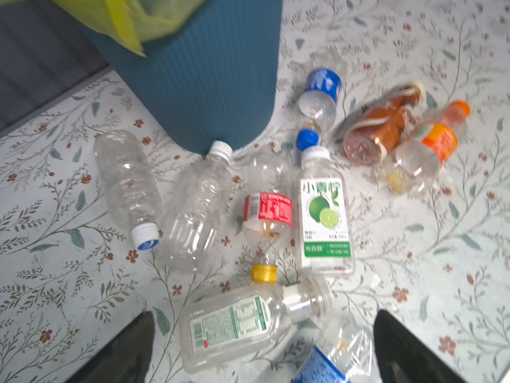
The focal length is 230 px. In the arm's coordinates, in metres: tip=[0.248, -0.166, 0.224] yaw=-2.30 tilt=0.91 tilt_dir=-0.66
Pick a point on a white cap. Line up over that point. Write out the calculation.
White cap: pixel (144, 232)
Spot straight below the gripper: (273, 316)
Offset right in the picture ~ -0.155 m
Offset up in the picture ~ 0.087 m
Picture right, in the arm's axes = (cos(yaw), sin(yaw)) = (cos(-2.30), sin(-2.30)) = (-0.666, -0.746)
Picture up, in the arm's axes = (-sin(yaw), cos(yaw)) = (0.746, -0.666)
Move = offset right * picture right + offset up * picture up = -0.155 * (-0.666, -0.746) + 0.087 * (0.746, -0.666) = (0.168, 0.058) m
New position = tip + move = (0.248, -0.166) + (0.168, 0.058) = (0.416, -0.108) m
Length of the move = sqrt(0.168**2 + 0.058**2) = 0.178 m
Lined up already (within 0.02 m)? 0.178 >= 0.02, so no
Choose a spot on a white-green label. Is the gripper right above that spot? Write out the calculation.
White-green label: pixel (326, 236)
Spot straight below the gripper: (273, 316)
Offset right in the picture ~ 0.064 m
Offset up in the picture ~ 0.079 m
Picture right, in the arm's axes = (cos(yaw), sin(yaw)) = (cos(-2.30), sin(-2.30)) = (-0.666, -0.746)
Picture up, in the arm's axes = (-sin(yaw), cos(yaw)) = (0.746, -0.666)
Move = offset right * picture right + offset up * picture up = 0.064 * (-0.666, -0.746) + 0.079 * (0.746, -0.666) = (0.016, -0.100) m
New position = tip + move = (0.248, -0.166) + (0.016, -0.100) = (0.264, -0.266) m
Length of the move = sqrt(0.016**2 + (-0.100)**2) = 0.101 m
Lined up (within 0.02 m)? 0.101 >= 0.02, so no
